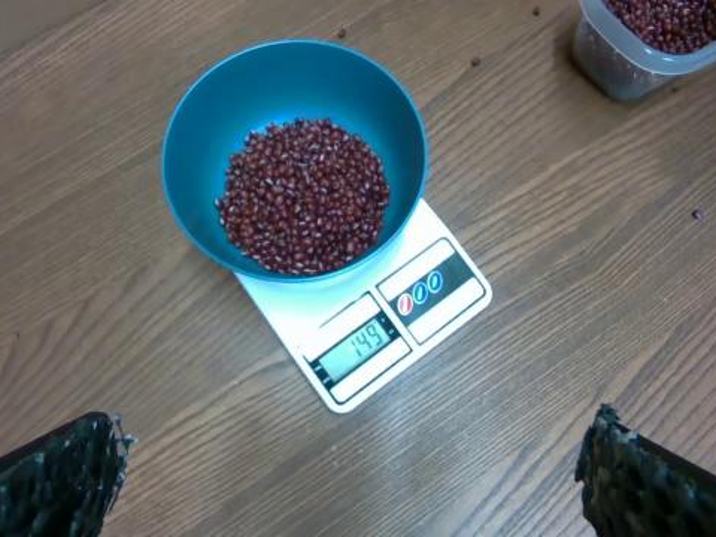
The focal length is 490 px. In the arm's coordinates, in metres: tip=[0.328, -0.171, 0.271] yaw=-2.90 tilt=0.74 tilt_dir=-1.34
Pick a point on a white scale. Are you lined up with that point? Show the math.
White scale: at (443, 255)
Spot straight below the gripper: (348, 421)
Error right in the image ≈ 0.071 m
Error up in the image ≈ 0.122 m
Image right, in the arm's axes = (cos(yaw), sin(yaw)) = (cos(-2.90), sin(-2.90)) = (-0.971, -0.239)
Image up, in the arm's axes = (-sin(yaw), cos(yaw)) = (0.239, -0.971)
Move = error right * image right + error up * image up = 0.071 * (-0.971, -0.239) + 0.122 * (0.239, -0.971) = (-0.040, -0.135) m
New position = tip + move = (0.328, -0.171) + (-0.040, -0.135) = (0.288, -0.306) m
Distance to move = sqrt((-0.040)^2 + (-0.135)^2) = 0.141 m
Lined up (within 0.02 m)? 0.141 >= 0.02, so no
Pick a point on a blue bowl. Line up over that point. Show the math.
Blue bowl: at (199, 134)
Spot straight below the gripper: (348, 421)
Error right in the image ≈ -0.104 m
Error up in the image ≈ 0.187 m
Image right, in the arm's axes = (cos(yaw), sin(yaw)) = (cos(-2.90), sin(-2.90)) = (-0.971, -0.239)
Image up, in the arm's axes = (-sin(yaw), cos(yaw)) = (0.239, -0.971)
Move = error right * image right + error up * image up = -0.104 * (-0.971, -0.239) + 0.187 * (0.239, -0.971) = (0.146, -0.157) m
New position = tip + move = (0.328, -0.171) + (0.146, -0.157) = (0.474, -0.328) m
Distance to move = sqrt(0.146^2 + (-0.157)^2) = 0.214 m
Already lined up (within 0.02 m)? 0.214 >= 0.02, so no
